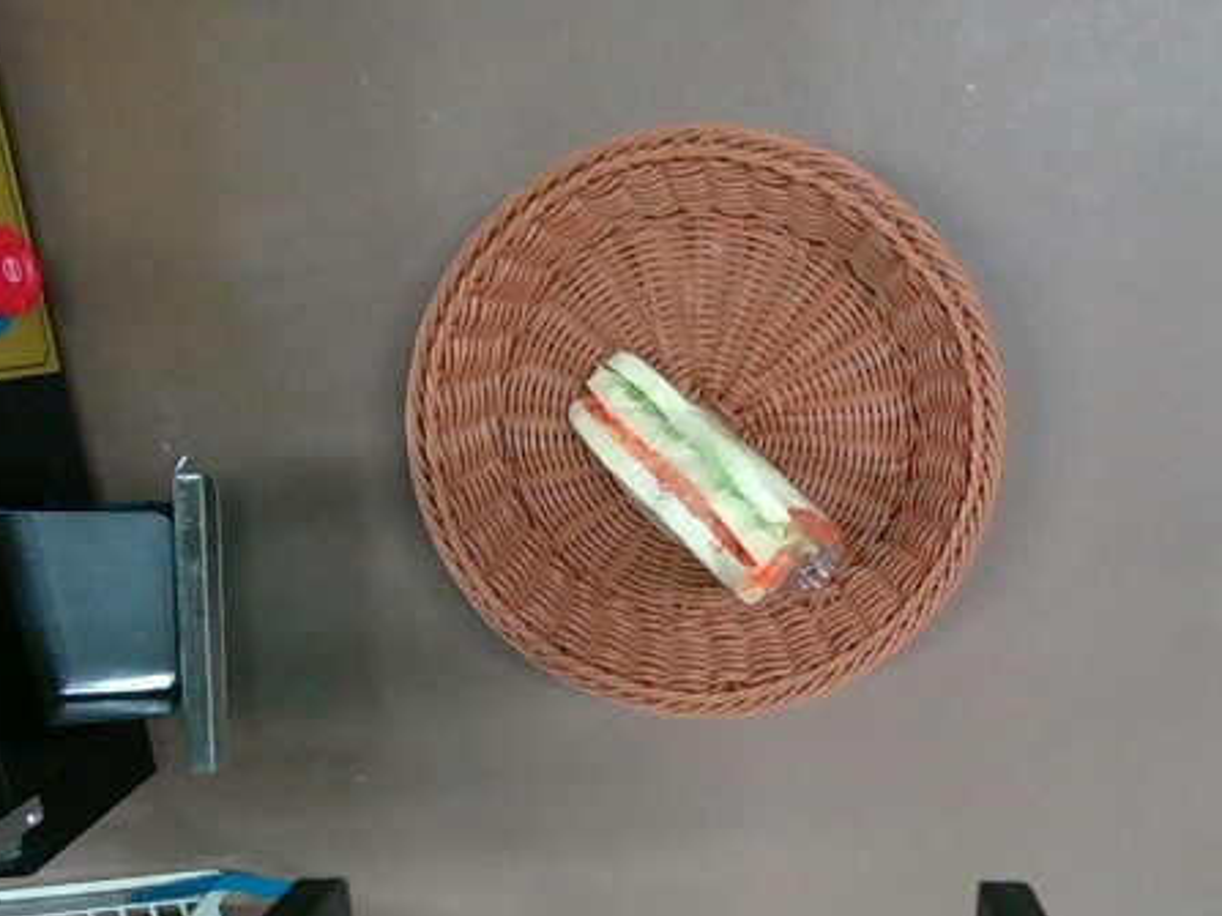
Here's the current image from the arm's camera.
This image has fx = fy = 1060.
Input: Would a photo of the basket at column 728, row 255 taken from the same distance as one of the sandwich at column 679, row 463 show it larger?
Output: yes
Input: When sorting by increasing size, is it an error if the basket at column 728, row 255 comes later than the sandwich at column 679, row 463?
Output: no
